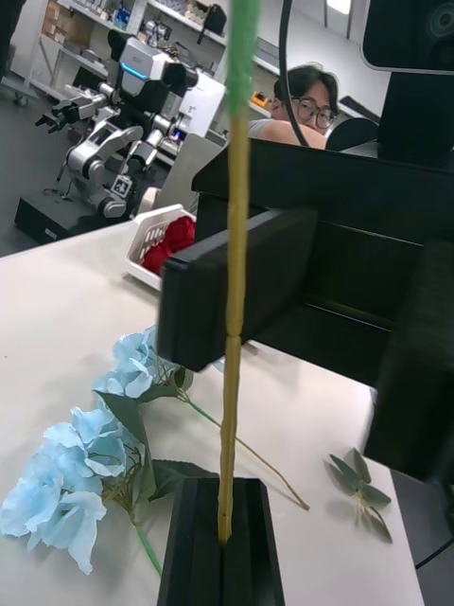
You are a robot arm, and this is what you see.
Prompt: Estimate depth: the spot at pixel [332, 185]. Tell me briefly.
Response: Looks like 10.5 centimeters.

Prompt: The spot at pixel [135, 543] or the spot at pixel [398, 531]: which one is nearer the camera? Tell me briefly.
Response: The spot at pixel [135, 543], I think.

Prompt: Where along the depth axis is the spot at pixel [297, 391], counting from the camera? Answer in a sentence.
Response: That's 68.2 centimeters.

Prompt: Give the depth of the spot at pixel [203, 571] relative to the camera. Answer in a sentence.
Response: The spot at pixel [203, 571] sits about 7.4 centimeters away.

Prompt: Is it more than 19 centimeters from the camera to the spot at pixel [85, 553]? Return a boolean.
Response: True

